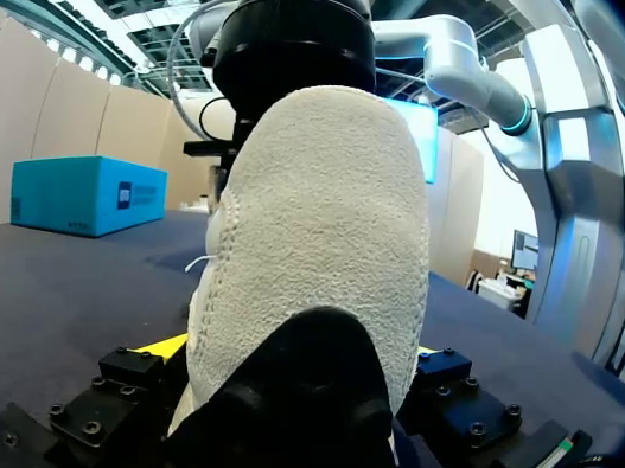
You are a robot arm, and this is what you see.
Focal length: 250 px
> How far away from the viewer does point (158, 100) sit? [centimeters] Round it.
203cm.
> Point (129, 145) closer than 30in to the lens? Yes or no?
No.
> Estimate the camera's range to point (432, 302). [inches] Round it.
12in.
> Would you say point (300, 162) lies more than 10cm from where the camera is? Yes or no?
No.
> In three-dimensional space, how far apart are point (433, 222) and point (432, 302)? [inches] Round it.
90in.
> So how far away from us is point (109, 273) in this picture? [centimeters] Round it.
20cm.
